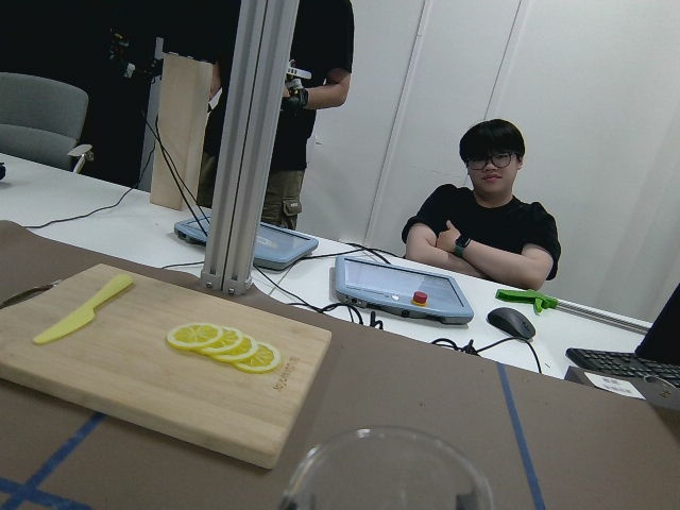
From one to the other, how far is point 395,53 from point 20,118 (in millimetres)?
1843

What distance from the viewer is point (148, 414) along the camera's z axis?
420 mm

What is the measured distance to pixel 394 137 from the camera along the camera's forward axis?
2.452 metres

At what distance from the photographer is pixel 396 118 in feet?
7.968

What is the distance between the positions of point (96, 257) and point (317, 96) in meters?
1.085

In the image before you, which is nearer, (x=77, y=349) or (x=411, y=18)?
(x=77, y=349)

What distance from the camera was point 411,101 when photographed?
240.9 centimetres

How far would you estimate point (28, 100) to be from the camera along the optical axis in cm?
236.0

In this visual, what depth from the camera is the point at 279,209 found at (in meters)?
1.724

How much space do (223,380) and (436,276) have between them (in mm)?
796

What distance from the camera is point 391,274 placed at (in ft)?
3.766

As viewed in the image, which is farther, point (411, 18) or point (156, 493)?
point (411, 18)

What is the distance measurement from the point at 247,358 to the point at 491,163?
1.255 meters

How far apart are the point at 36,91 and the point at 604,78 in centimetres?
268.2

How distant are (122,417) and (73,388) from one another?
0.050 m

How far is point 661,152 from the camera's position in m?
2.313

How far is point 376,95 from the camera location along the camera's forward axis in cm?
242.4

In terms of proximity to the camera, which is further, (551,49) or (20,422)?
(551,49)

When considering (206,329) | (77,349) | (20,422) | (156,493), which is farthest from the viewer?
(206,329)

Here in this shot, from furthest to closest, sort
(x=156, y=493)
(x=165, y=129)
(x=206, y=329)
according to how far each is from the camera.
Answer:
(x=165, y=129) → (x=206, y=329) → (x=156, y=493)

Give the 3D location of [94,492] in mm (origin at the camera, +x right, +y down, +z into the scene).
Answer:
(-179, 173, 355)

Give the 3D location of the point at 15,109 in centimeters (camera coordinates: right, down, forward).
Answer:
(-157.4, -69.3, 236.3)

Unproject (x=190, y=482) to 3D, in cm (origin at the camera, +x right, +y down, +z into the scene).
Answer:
(-11.7, 17.9, 38.3)
